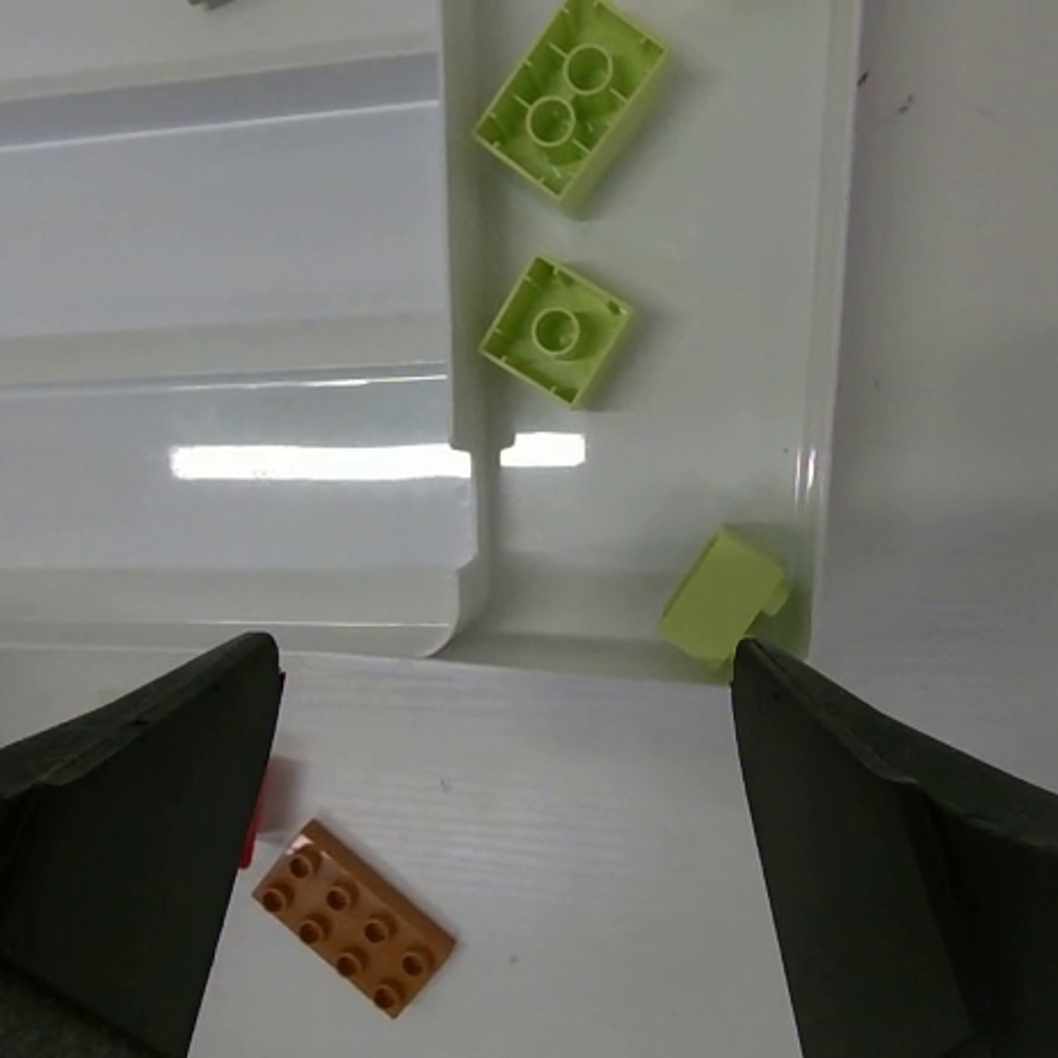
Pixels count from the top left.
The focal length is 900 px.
<question>Find the true width of the orange-brown brick seen at (321, 890). Give it in meters. Use a full sentence.</question>
<answer>Measured across, the orange-brown brick seen at (321, 890) comes to 0.033 m.</answer>
<question>How much length does the orange-brown brick seen at (321, 890) have, in meters? Use a full sentence.</question>
<answer>The longest side of the orange-brown brick seen at (321, 890) is approximately 0.062 m.</answer>
<question>For this photo, is the bright green brick seen at (570, 108) or the orange-brown brick seen at (321, 890) closer to the camera? Use a full sentence.</question>
<answer>Checking the bright green brick seen at (570, 108) against the orange-brown brick seen at (321, 890), the one with less depth is the bright green brick.</answer>
